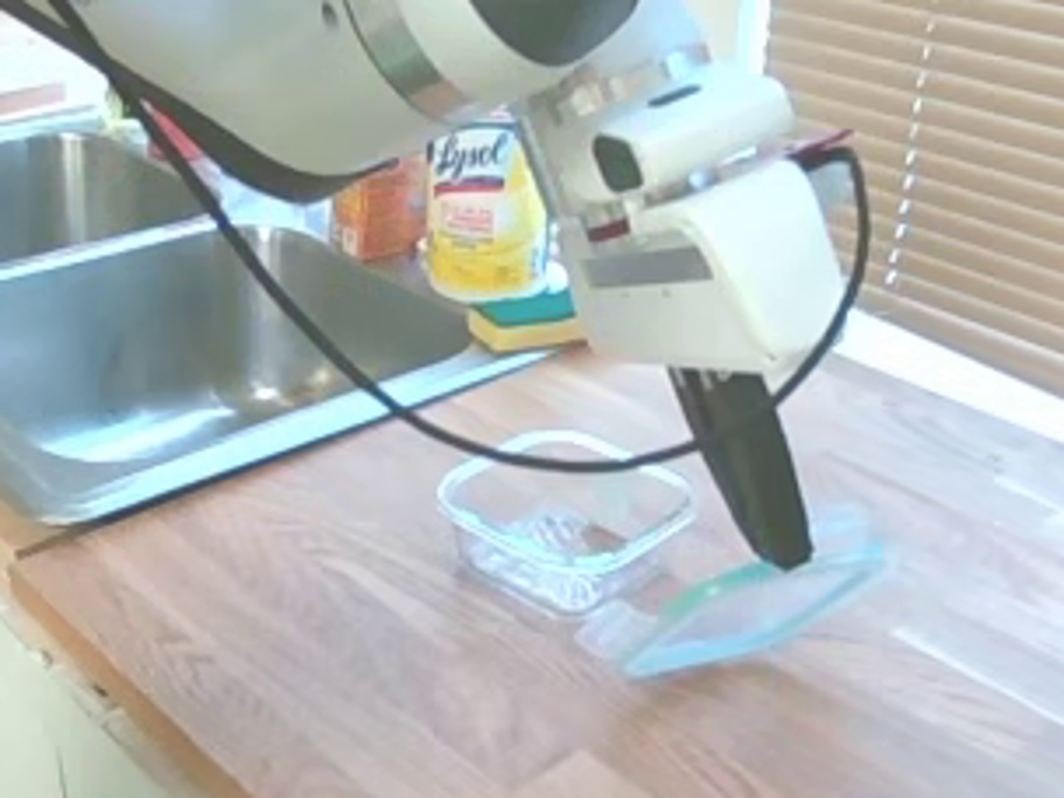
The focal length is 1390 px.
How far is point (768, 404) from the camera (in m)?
0.598
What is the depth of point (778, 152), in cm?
52.5
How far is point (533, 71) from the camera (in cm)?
47.9
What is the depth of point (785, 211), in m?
0.509
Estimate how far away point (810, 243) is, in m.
0.510
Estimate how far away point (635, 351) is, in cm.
64.6
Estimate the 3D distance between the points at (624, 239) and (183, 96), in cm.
18.7
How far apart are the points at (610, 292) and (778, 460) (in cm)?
10.9
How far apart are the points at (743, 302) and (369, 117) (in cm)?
15.2
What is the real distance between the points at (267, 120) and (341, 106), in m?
0.033
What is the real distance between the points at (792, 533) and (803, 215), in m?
0.166
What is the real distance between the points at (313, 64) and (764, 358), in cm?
19.7
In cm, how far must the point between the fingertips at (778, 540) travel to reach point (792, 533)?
1.1
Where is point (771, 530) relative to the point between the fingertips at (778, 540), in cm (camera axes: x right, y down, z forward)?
-0.6, -0.5, -1.3
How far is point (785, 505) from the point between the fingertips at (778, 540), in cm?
2.2
